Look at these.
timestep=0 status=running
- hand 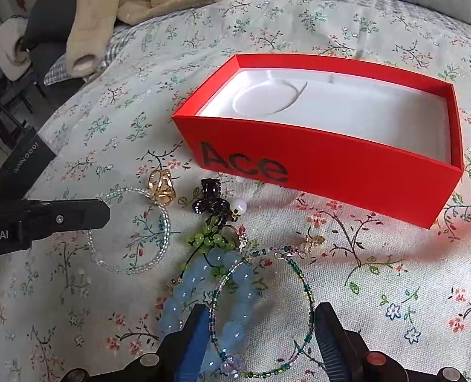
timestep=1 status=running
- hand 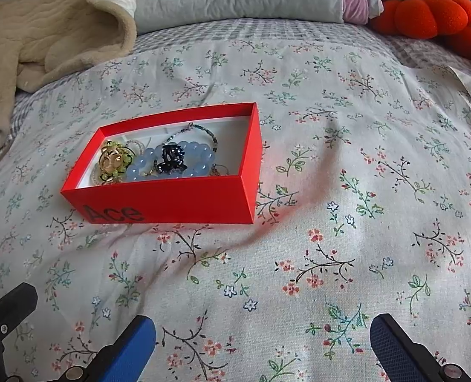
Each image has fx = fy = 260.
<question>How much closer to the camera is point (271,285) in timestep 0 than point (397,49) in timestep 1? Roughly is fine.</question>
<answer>0.37 m</answer>
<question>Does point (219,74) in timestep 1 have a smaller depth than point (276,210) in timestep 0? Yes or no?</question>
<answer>No</answer>
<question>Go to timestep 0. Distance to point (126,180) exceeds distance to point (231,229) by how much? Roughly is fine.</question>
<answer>0.06 m</answer>
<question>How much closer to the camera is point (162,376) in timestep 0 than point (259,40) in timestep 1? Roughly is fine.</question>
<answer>0.36 m</answer>
